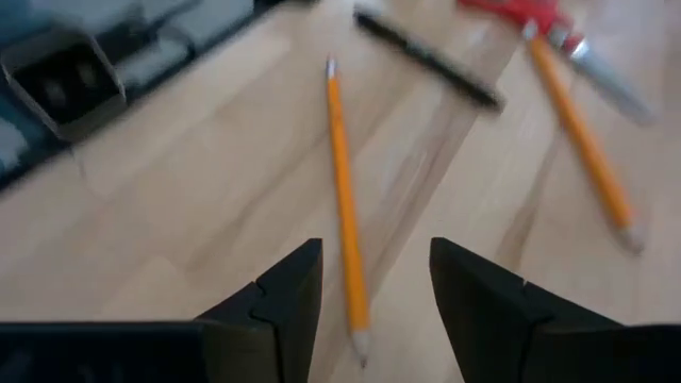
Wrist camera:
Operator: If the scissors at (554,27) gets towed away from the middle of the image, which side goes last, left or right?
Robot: Left
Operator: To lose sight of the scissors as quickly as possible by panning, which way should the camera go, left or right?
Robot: Left
